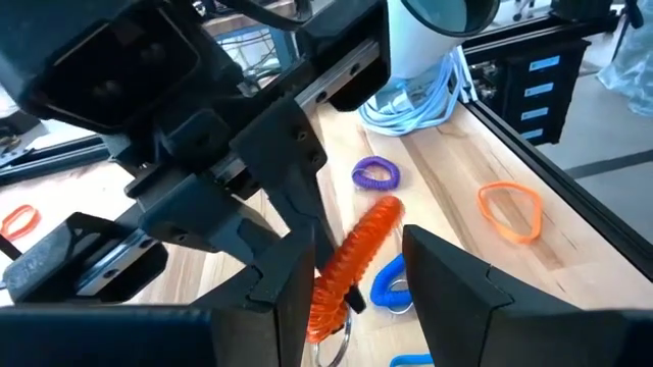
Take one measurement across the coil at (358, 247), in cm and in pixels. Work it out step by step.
Actual span ≈ 6.0 cm
Opposite edges: (307, 341), (388, 195)
Span in pixels = √((388 − 307)² + (341 − 195)²) = 167 px
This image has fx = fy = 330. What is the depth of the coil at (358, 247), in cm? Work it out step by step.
Depth = focal length × actual span ÷ span in pixels = 330 × 6.0 ÷ 167 = 11.9 cm
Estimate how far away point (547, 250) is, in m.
0.238
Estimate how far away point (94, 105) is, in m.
0.107
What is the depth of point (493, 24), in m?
0.544
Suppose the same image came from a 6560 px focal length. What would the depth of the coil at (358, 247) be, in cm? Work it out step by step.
Depth = focal length × actual span ÷ span in pixels = 6560 × 6.0 ÷ 167 = 235.7 cm
